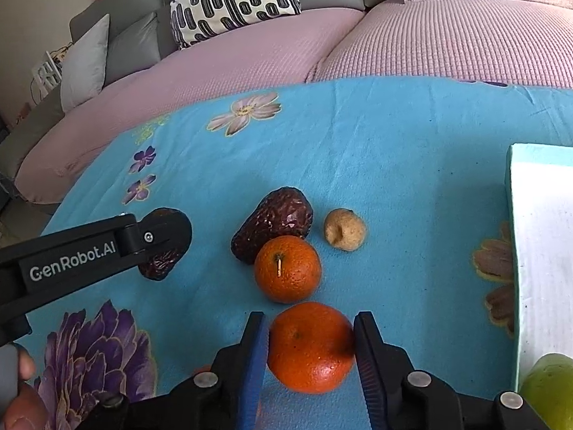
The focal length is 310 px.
What's the depth to the small tan fruit at (344, 228) in metres? No need to be exact. Reply in plain English.

Around 0.17 m.

Distance between the small tan fruit at (344, 228) and the green fruit at (558, 388) please
Measure in metres. No need to be exact. Reply in plain English.

Close to 0.13 m.

Judging from the image, how far is the orange at (310, 358) from the blue cloth at (407, 152) in metres? No need to be exact. Reply in plain English.

Roughly 0.16 m in a straight line.

